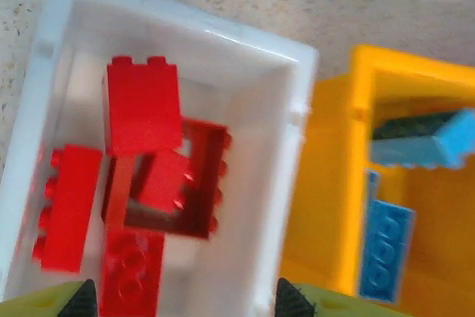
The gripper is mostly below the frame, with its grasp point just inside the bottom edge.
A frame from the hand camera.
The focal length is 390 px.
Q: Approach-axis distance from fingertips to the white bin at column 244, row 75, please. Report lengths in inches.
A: 5.3 inches
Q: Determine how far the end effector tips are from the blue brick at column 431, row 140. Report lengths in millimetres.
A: 196 millimetres
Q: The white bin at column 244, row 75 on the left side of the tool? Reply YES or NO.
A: NO
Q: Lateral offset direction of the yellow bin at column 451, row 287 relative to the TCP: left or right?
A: right
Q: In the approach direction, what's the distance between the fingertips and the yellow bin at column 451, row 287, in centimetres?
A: 10.7 centimetres
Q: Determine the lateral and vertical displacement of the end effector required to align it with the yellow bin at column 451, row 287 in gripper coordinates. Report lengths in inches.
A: 6.3 inches to the right / 4.0 inches down
